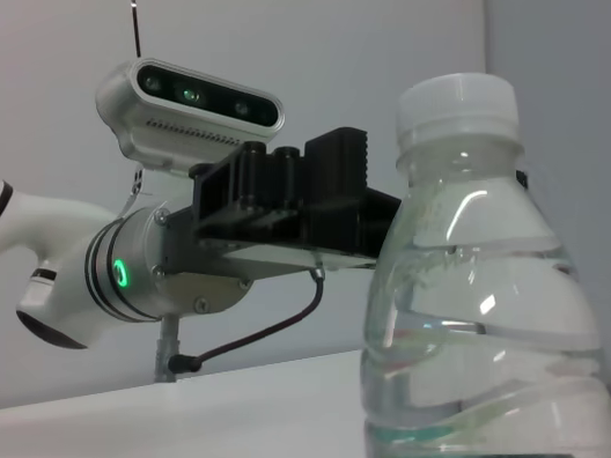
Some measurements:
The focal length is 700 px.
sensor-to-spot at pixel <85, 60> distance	71.0 cm
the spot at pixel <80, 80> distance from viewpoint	71.2 cm
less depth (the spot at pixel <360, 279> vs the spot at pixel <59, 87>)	The spot at pixel <59, 87>
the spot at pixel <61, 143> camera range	71.8 cm
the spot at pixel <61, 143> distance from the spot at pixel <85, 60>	8.7 cm
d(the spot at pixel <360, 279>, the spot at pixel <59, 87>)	38.8 cm
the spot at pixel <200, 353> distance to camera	78.8 cm
